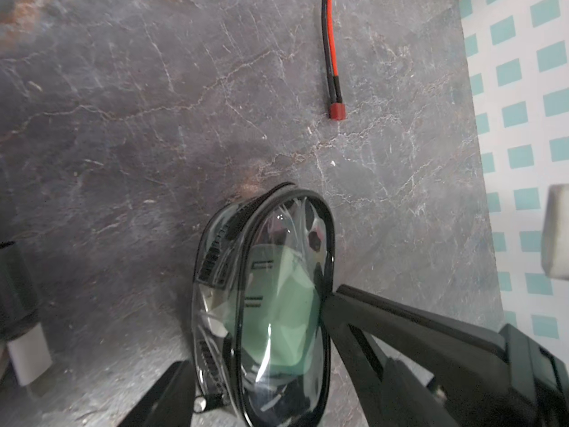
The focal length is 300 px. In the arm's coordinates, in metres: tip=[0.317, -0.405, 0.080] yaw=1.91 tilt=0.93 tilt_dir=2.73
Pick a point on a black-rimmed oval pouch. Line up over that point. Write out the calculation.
Black-rimmed oval pouch: at (242, 353)
Spot straight below the gripper: (230, 356)
Error right in the image ≈ 0.003 m
Error up in the image ≈ 0.001 m
Image right, in the arm's axes = (cos(yaw), sin(yaw)) = (cos(1.91), sin(1.91)) = (-0.333, 0.943)
Image up, in the arm's axes = (-sin(yaw), cos(yaw)) = (-0.943, -0.333)
Move = error right × image right + error up × image up = 0.003 × (-0.333, 0.943) + 0.001 × (-0.943, -0.333) = (-0.002, 0.002) m
Target = tip + move = (0.317, -0.405) + (-0.002, 0.002) = (0.315, -0.403) m
Distance to move = √((-0.002)² + 0.002²) = 0.003 m
Already lined up (within 0.02 m)? 0.003 < 0.02, so yes
